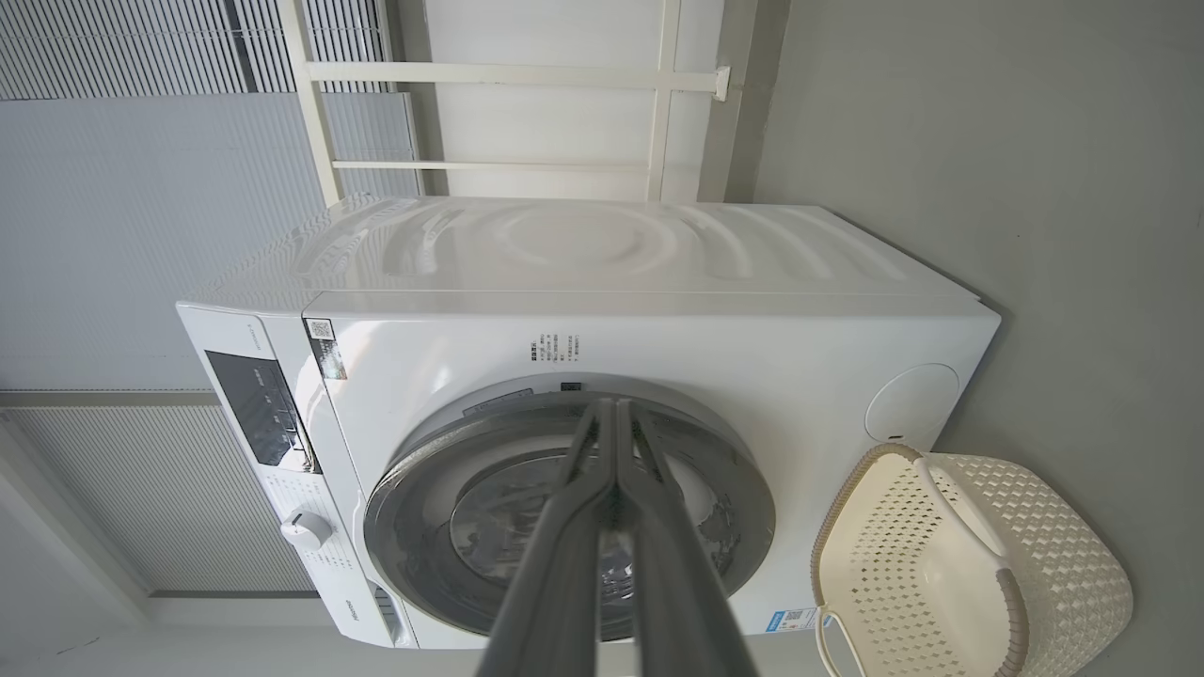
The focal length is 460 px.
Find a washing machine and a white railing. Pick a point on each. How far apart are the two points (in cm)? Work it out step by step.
Washing machine: pixel (416, 339), depth: about 40.9 cm
White railing: pixel (658, 78), depth: about 99.1 cm
Difference across the image: about 63.3 cm
Depth difference = 99.1 - 40.9 = 58.2 cm
Straight-line distance = sqrt(difference across the image^2 + depth difference^2) = sqrt(63.3^2 + 58.2^2) = 86.0 cm
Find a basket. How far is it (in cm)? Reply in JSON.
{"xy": [972, 581], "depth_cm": 51.1}
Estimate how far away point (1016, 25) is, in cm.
42.2
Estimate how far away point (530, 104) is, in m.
1.049
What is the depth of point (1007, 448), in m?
0.448
